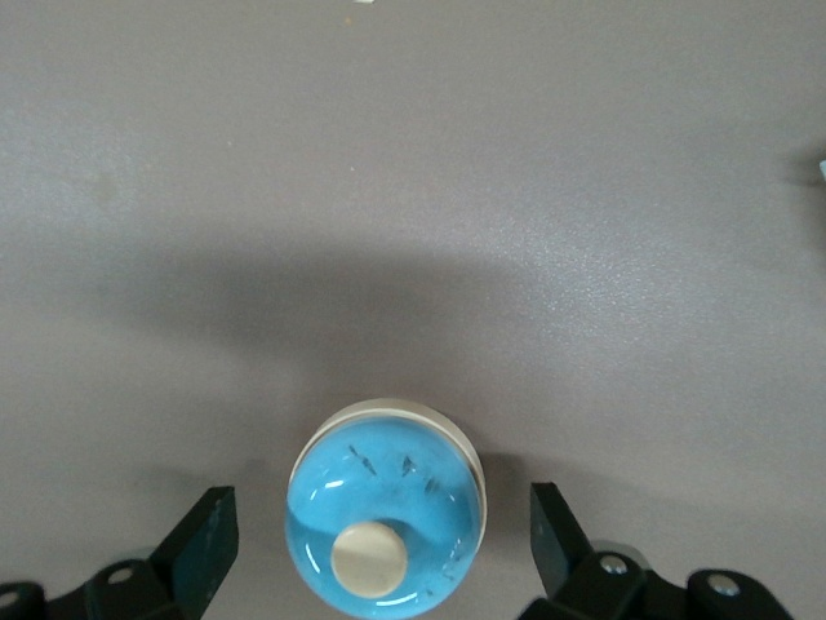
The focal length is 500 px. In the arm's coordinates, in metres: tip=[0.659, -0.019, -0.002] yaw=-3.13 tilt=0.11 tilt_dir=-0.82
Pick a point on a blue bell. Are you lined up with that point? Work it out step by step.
Blue bell: pixel (385, 522)
Spot straight below the gripper: (383, 493)
Gap right in the image ≈ 0.004 m
Gap up in the image ≈ 0.005 m (measured in the arm's xy plane; from this camera angle, the point appears below the landing spot)
Image right, in the arm's axes = (cos(yaw), sin(yaw)) = (cos(-3.13), sin(-3.13)) = (-1.000, -0.012)
Image up, in the arm's axes = (-sin(yaw), cos(yaw)) = (0.012, -1.000)
Move = gap right × image right + gap up × image up = 0.004 × (-1.000, -0.012) + 0.005 × (0.012, -1.000) = (-0.004, -0.005) m
New position = tip + move = (0.659, -0.019) + (-0.004, -0.005) = (0.655, -0.024) m
Distance to move = √((-0.004)² + (-0.005)²) = 0.006 m
Lined up (within 0.02 m)? 0.006 < 0.02, so yes
